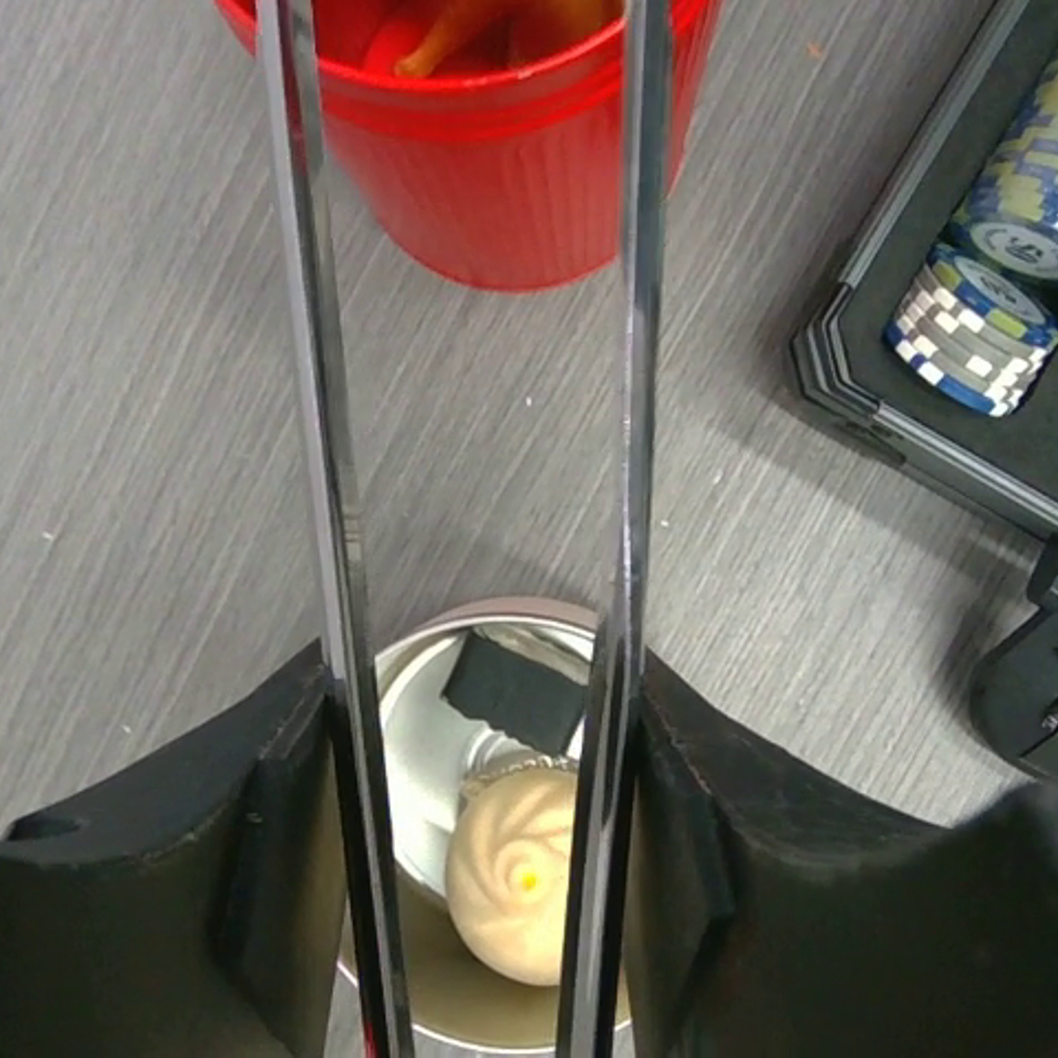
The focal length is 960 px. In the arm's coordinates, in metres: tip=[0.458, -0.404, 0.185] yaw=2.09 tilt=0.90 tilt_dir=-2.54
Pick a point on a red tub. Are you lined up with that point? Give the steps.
Red tub: at (479, 155)
Going straight down, the gripper lands at: (523, 614)
Gap right in the picture ≈ -0.003 m
Gap up in the picture ≈ 0.090 m
Picture right, in the arm's axes = (cos(yaw), sin(yaw)) = (cos(2.09), sin(2.09)) = (-0.496, 0.868)
Picture up, in the arm's axes = (-sin(yaw), cos(yaw)) = (-0.868, -0.496)
Move = gap right × picture right + gap up × picture up = -0.003 × (-0.496, 0.868) + 0.090 × (-0.868, -0.496) = (-0.077, -0.047) m
Goal = tip + move = (0.458, -0.404) + (-0.077, -0.047) = (0.381, -0.451) m
Distance to move = √((-0.077)² + (-0.047)²) = 0.090 m
Lined up (within 0.02 m)? 0.090 ≥ 0.02, so no
